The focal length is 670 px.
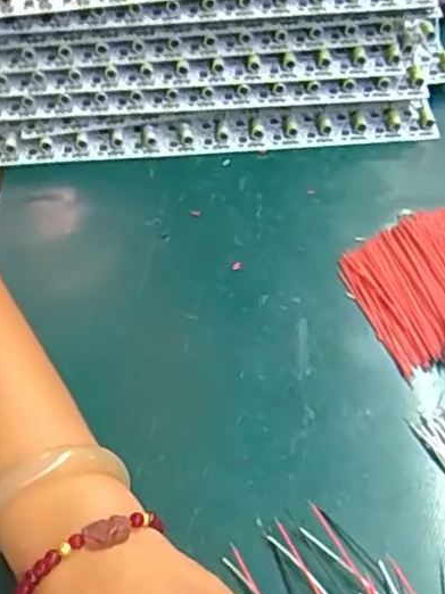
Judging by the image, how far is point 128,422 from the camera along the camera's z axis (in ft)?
1.079

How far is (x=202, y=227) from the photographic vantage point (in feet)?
1.361

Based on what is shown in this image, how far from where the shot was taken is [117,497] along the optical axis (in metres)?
0.260

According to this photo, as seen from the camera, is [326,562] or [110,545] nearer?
[110,545]

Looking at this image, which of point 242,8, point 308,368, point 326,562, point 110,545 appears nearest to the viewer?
point 110,545

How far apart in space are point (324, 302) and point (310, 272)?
0.024m

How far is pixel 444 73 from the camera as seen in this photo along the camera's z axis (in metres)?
0.480

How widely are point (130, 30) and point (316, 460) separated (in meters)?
0.294

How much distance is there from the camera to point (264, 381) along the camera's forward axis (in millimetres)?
344

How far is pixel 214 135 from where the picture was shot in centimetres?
46.1

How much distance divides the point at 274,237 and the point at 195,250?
4.8 cm

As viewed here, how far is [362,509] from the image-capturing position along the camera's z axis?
297 millimetres

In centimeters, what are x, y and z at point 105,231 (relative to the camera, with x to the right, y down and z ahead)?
(-7.0, -3.6, 41.7)

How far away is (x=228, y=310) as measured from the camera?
374mm

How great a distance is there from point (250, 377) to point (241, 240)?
0.095m

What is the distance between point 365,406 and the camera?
1.085ft

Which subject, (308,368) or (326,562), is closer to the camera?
(326,562)

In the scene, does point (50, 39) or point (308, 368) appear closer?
point (308, 368)

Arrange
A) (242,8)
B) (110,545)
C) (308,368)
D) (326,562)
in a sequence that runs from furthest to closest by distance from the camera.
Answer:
(242,8), (308,368), (326,562), (110,545)

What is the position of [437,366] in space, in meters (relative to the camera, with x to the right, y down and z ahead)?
(0.112, 0.038, 0.345)

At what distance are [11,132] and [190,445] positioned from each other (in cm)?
25.1

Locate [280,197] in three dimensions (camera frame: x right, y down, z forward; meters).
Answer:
(0.036, -0.058, 0.429)

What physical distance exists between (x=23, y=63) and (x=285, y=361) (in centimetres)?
25.7
